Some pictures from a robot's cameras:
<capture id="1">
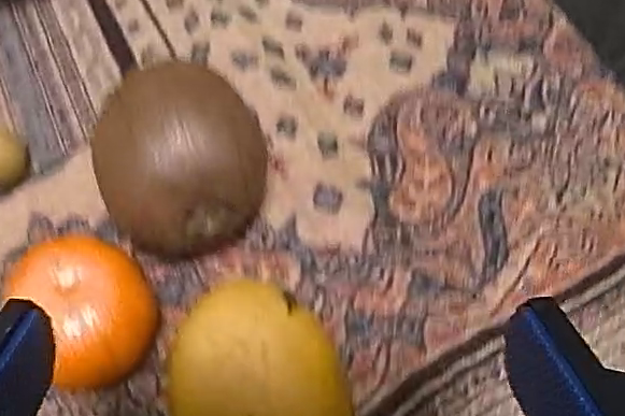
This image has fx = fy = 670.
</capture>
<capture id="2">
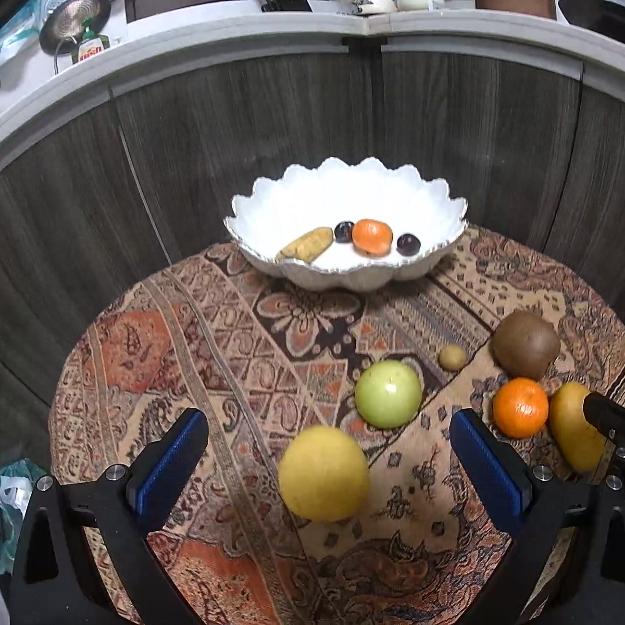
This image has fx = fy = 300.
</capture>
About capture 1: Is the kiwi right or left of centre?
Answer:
left
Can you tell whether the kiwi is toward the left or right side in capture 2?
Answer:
right
